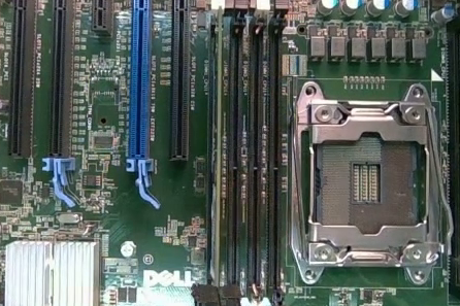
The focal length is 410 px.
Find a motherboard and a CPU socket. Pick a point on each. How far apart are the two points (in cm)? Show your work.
Motherboard: pixel (197, 83), depth ≈ 21.2 cm
CPU socket: pixel (369, 207), depth ≈ 20.6 cm
Offset in the image plane ≈ 10.8 cm
Depth offset = 21.2 - 20.6 = 0.6 cm
Straight-line distance = √(offset in the image plane² + depth offset²) = √(10.8² + 0.6²) = 10.8 cm
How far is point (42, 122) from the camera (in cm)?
21.1
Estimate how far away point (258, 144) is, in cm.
20.9
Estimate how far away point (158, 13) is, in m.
0.214
